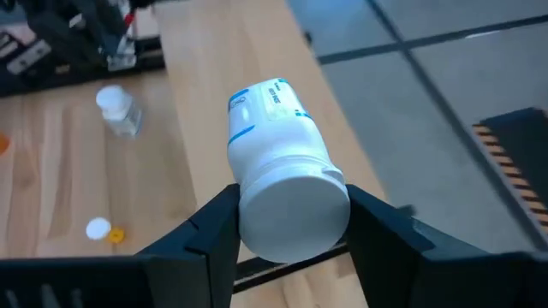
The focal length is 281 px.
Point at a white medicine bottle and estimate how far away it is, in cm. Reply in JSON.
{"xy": [278, 171], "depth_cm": 8.7}
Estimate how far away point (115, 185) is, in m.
0.438
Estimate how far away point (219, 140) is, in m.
0.320
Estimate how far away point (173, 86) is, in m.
0.349
